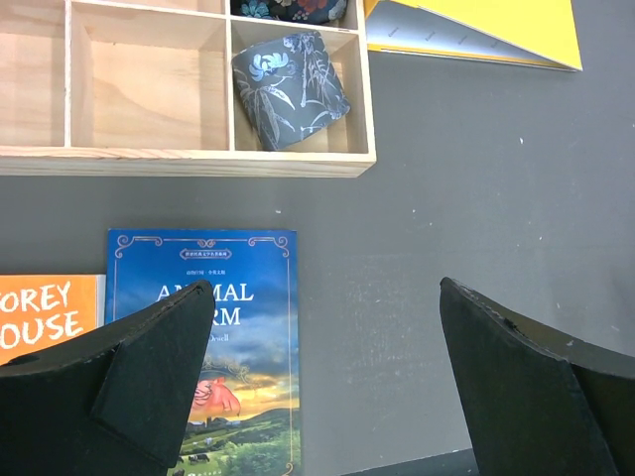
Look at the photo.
Depth-wise, of the spot at pixel x=567, y=132 and the spot at pixel x=460, y=384, the nearer is the spot at pixel x=460, y=384.
Depth-wise, of the spot at pixel x=89, y=47 and the spot at pixel x=109, y=443, the nearer is the spot at pixel x=109, y=443.
Depth-wise, of the spot at pixel x=350, y=273 and the spot at pixel x=250, y=60, the nearer is the spot at pixel x=250, y=60.
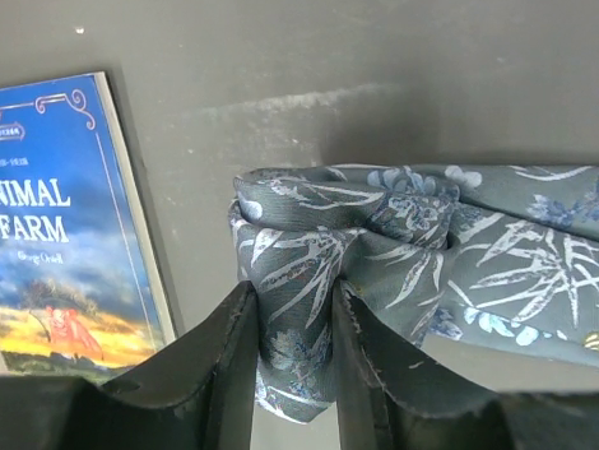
Depth-wise, of the spot at pixel x=532, y=202 and the spot at pixel x=273, y=80, the nearer is the spot at pixel x=532, y=202.
Depth-wise, of the spot at pixel x=491, y=59 and the spot at pixel x=245, y=77, the nearer is the spot at pixel x=491, y=59.
Depth-wise, of the spot at pixel x=343, y=27 and the spot at pixel x=122, y=274, the nearer is the spot at pixel x=343, y=27.
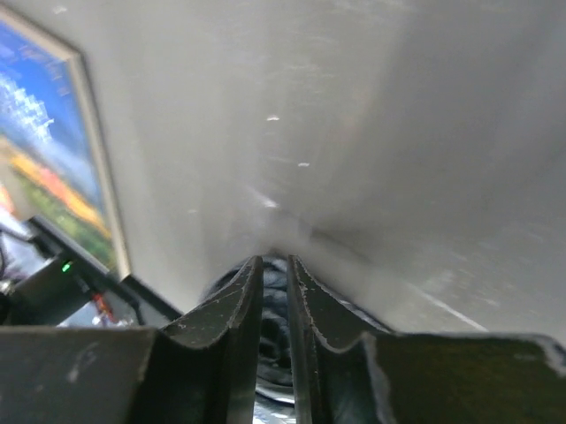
Depth-wise, of the spot at pixel x=13, y=161 and the spot at pixel x=454, y=300, the nearer is the spot at pixel x=454, y=300.
Depth-wise, of the spot at pixel x=500, y=56 and the spot at pixel x=504, y=321, the nearer is the spot at pixel x=500, y=56.
